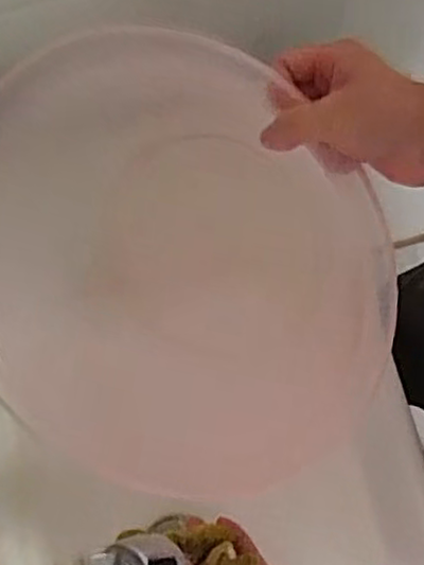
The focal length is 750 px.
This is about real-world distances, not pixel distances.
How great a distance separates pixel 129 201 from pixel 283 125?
0.702ft

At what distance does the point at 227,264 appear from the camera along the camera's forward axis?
27.27 inches

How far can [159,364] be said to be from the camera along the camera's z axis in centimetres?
70.4

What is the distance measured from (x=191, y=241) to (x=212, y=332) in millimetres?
88

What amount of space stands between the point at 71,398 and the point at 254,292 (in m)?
0.192

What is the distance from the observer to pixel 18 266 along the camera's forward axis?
67.9 centimetres

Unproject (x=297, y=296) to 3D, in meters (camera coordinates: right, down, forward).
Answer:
(0.079, 0.014, 0.691)

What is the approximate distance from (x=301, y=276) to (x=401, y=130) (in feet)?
0.795

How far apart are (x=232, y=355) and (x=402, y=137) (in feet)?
1.004

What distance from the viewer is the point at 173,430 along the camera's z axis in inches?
27.23

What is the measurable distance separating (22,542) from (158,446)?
14.6 cm

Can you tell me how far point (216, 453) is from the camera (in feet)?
2.255

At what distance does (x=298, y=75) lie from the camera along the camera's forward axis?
51.0cm

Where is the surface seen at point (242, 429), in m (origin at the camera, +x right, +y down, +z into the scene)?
(0.029, 0.139, 0.694)

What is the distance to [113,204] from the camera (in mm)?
674

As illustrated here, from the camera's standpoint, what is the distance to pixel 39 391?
681mm

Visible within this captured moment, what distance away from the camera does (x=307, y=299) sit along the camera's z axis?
2.257 ft

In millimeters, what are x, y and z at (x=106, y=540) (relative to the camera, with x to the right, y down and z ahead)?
(-96, 236, 678)
